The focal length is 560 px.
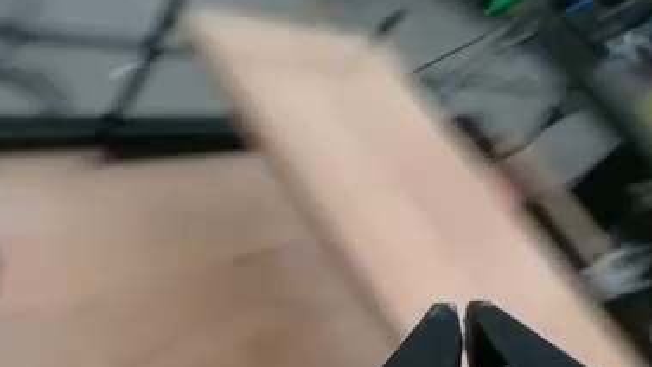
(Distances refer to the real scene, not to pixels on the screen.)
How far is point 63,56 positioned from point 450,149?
5.398 ft

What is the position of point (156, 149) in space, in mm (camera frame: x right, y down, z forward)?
(-134, -26, 475)

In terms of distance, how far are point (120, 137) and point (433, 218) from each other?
0.808ft

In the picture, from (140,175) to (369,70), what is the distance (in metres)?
0.194

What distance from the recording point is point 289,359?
40.8 centimetres

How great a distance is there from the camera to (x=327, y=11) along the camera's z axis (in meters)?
2.971

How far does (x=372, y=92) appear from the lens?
42.4 centimetres

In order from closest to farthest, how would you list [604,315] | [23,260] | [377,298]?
[377,298]
[23,260]
[604,315]

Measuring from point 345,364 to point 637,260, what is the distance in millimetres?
632

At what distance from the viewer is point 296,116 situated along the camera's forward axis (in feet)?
1.130

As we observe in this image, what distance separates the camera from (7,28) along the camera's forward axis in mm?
1749

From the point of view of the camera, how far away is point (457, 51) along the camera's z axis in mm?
3488

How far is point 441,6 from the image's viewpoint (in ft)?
12.420

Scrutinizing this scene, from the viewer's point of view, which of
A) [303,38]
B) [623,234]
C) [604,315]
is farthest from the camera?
[623,234]

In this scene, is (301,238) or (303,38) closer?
(303,38)

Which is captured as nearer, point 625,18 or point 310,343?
point 310,343

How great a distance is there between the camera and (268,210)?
0.502m

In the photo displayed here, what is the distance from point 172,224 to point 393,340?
0.226 m

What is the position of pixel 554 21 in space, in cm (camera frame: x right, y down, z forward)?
(47.0, -33.4, 112.1)

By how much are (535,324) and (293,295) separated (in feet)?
0.637

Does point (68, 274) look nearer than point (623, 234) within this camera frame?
Yes

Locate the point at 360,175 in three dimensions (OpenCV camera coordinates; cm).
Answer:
(2.2, -0.4, 34.1)

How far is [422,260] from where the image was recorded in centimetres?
31.8
